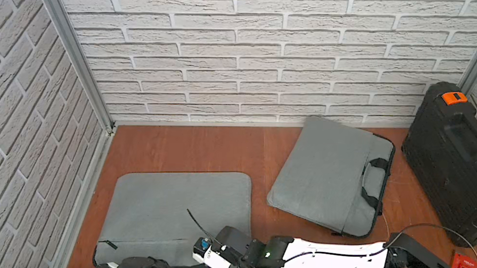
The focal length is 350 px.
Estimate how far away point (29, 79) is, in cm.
84.1
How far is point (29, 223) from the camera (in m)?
0.850
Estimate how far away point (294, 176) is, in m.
1.058
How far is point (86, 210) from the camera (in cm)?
103.1
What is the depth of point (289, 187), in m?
1.026
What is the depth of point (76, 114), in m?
1.064
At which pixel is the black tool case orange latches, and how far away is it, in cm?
(469, 182), 84.2 cm
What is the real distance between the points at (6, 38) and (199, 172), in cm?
58.4
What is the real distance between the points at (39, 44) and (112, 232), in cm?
51.2
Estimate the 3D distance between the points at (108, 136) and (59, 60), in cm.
33.3
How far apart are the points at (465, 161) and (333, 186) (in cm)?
34.0
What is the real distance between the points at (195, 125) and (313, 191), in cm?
49.2
